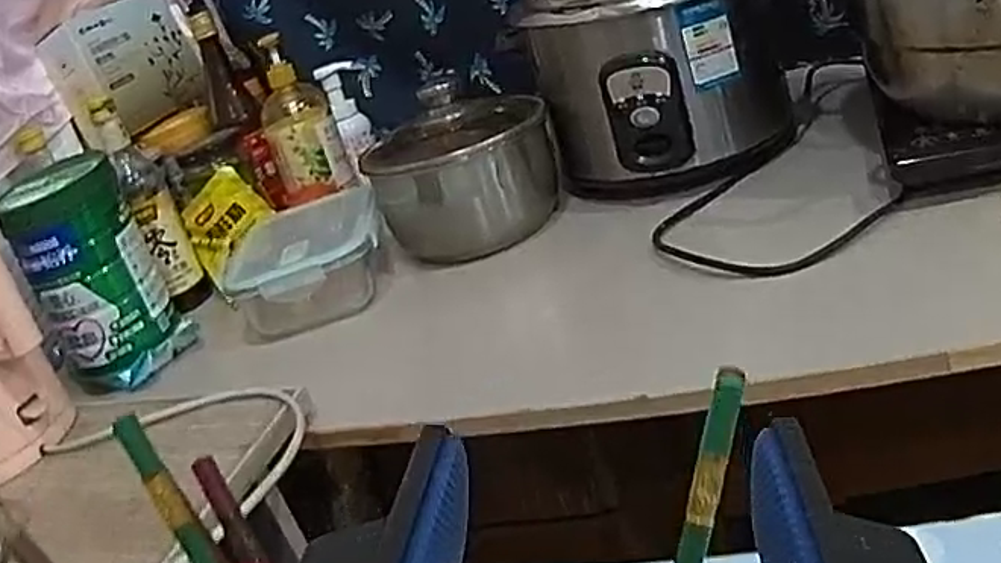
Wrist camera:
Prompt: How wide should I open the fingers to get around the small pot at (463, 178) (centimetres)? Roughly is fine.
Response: 18 centimetres

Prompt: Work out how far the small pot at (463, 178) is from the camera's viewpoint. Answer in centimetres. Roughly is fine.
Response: 84 centimetres

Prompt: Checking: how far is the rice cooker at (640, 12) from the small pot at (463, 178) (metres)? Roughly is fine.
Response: 0.22 metres

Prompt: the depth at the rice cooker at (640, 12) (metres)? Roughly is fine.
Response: 0.81 metres

